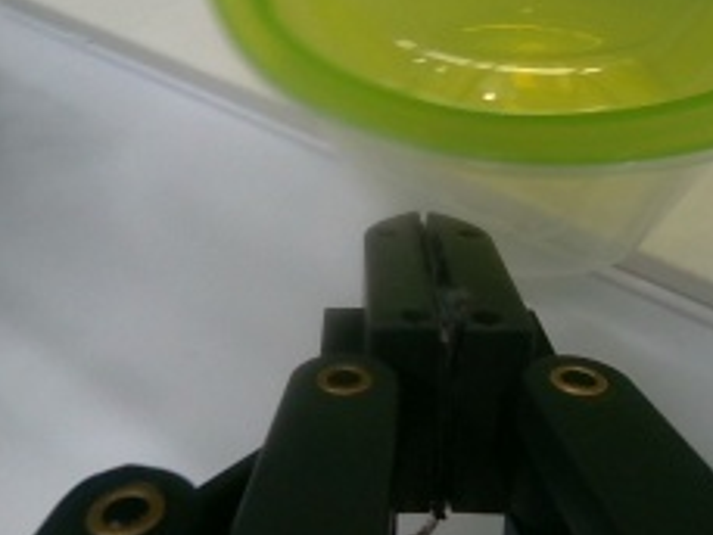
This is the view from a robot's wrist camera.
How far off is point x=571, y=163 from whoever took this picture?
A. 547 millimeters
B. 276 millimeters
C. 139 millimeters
C.

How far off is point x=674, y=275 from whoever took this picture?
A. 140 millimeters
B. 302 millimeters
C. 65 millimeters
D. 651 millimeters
A.

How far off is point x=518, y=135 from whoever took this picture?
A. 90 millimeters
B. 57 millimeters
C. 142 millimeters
C.

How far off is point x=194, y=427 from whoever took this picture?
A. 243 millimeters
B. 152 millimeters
B.

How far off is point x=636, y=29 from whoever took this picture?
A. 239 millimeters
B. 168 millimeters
B.

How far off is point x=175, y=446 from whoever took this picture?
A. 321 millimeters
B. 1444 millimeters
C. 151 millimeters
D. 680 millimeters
C.

